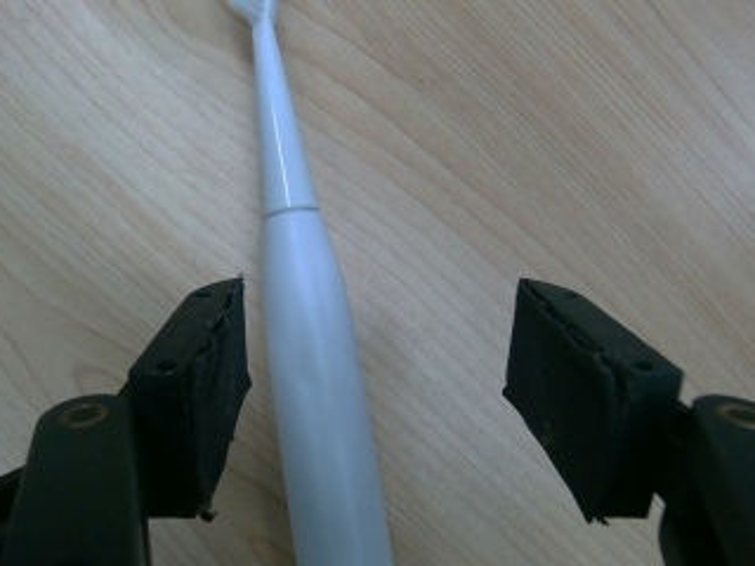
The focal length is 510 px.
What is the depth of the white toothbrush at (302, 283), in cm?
13.4
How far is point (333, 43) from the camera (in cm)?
16.2
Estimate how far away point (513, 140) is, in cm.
16.7
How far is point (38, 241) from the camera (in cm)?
14.3
